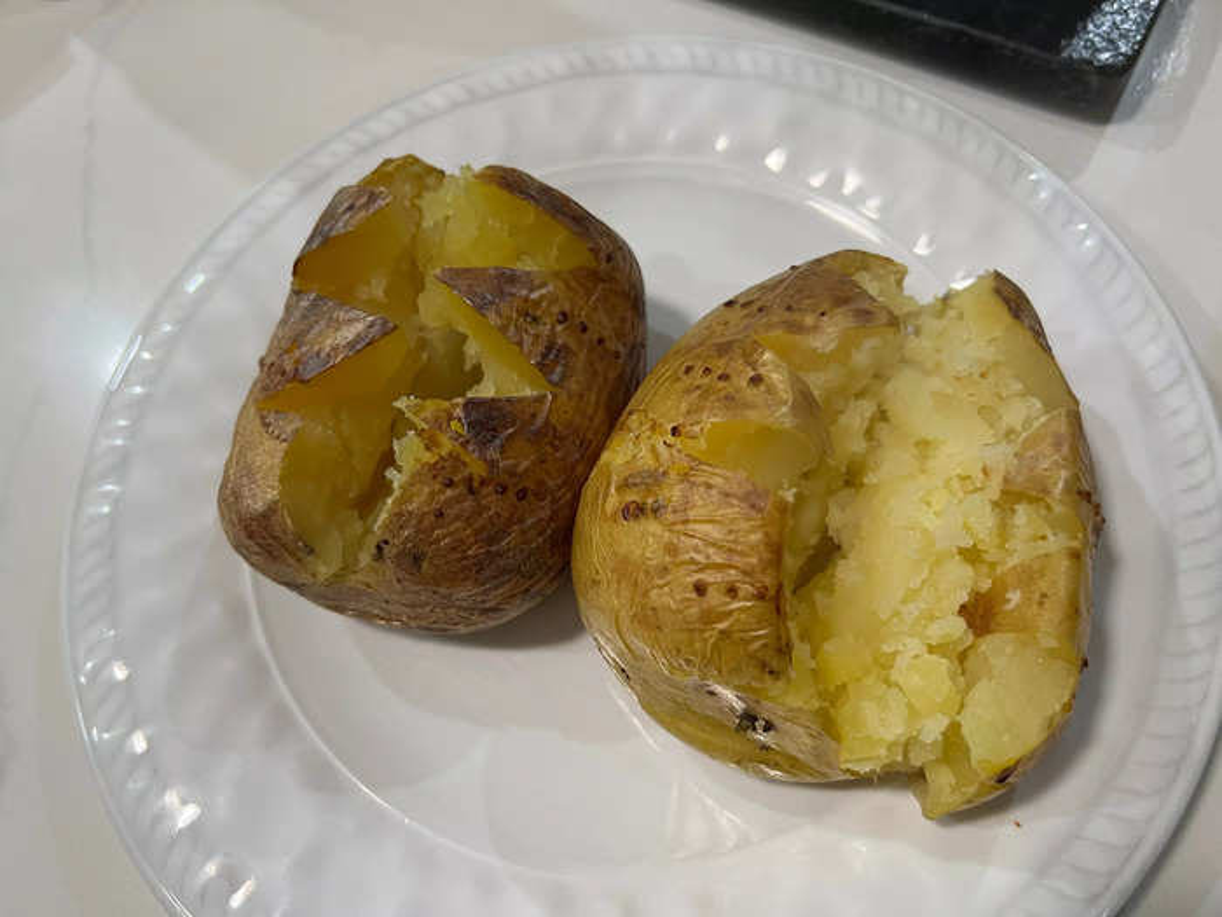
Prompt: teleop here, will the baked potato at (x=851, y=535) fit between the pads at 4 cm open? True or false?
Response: False

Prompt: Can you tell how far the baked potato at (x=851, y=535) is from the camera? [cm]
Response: ~27.7 cm

